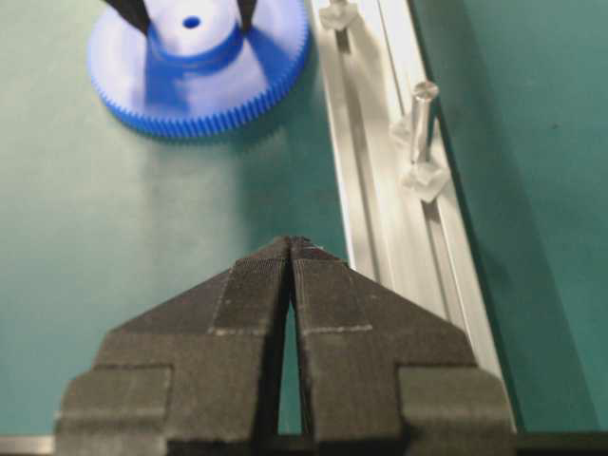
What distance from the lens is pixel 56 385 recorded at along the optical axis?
0.320 meters

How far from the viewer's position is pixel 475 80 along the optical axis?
38.6 cm

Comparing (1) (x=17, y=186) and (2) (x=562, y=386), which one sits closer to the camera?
(2) (x=562, y=386)

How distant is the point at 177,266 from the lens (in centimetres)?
34.7

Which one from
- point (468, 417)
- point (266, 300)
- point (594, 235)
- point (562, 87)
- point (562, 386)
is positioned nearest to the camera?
point (468, 417)

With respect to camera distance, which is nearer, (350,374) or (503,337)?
(350,374)

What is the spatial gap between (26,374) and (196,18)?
24.6 cm

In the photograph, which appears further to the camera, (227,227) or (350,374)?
(227,227)

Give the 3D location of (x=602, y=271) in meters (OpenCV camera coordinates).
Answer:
(0.155, 0.018, 0.316)

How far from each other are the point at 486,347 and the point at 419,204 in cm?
8.1

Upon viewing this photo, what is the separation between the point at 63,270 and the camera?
1.161 feet

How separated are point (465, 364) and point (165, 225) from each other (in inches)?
11.64

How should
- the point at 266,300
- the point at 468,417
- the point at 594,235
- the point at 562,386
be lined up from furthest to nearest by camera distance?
the point at 594,235 → the point at 562,386 → the point at 266,300 → the point at 468,417

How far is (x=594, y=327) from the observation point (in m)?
0.303

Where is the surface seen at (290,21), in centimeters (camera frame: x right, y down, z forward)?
(-0.7, -14.4, 41.1)

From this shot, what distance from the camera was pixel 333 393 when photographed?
0.274 feet

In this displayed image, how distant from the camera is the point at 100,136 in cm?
39.9

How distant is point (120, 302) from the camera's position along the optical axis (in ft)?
1.115

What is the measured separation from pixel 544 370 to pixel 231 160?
0.691 feet

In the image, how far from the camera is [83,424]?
3.04 inches

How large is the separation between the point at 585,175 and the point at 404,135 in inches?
4.16

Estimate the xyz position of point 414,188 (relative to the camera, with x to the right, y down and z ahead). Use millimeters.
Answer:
(59, -25, 317)

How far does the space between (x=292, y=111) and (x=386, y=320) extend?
306 millimetres
